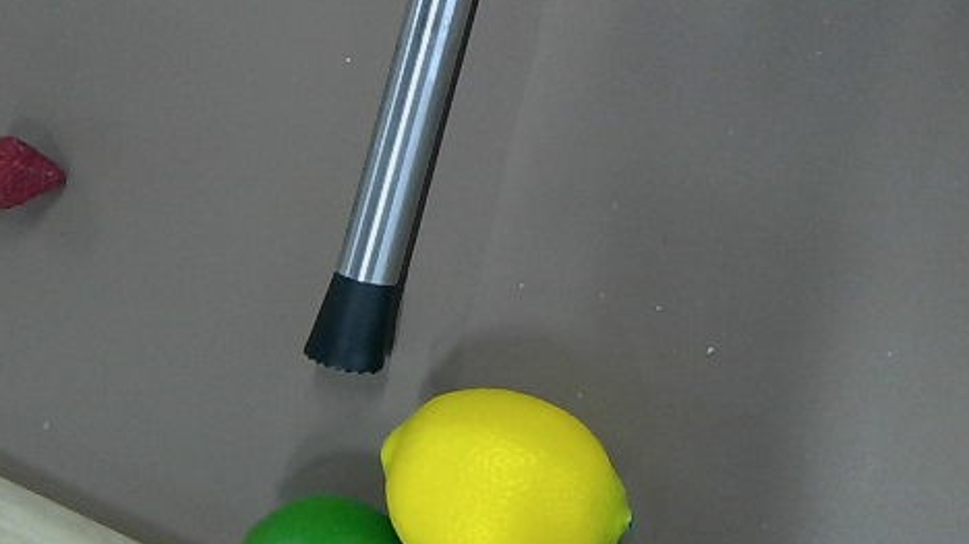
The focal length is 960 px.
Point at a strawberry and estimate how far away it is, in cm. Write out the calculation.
Pixel: (11, 172)
Edges: (18, 139), (18, 203)
Span in pixels = 203 − 139 = 64 px
Actual span ≈ 2.8 cm
Distance from the camera = focal length × actual span ÷ span in pixels = 960 × 2.8 ÷ 64 = 42.0 cm
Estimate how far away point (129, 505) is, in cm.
41.9
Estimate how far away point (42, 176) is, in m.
0.425
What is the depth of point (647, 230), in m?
0.371
